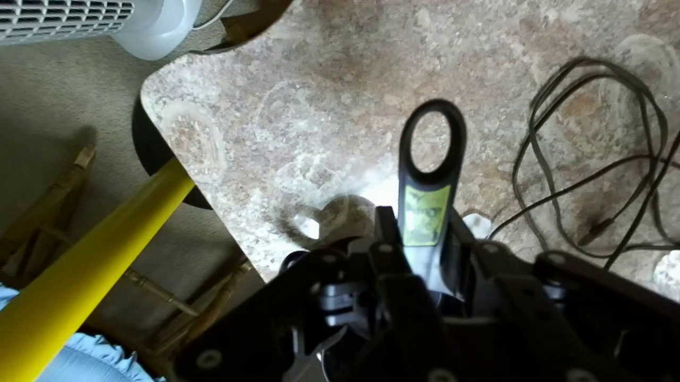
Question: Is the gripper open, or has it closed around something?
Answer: It looks closed around a tool that has a hole in the end of its handle.

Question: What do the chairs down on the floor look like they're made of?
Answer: They look like they're made of wood.

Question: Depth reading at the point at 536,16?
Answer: Around 30.8cm.

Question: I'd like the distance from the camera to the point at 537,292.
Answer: Around 9.7cm.

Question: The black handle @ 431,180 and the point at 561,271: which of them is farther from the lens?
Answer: The black handle @ 431,180.

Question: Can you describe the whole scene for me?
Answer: A black gripper is holding a tool with a black, looped handle and a green label over a mottled, stone-patterned surface. A tangle of dark cable lies on the right. On the left are a yellow pole-like object, wooden chairs with a blue ruffled cushion, and a white appliance with a grille.

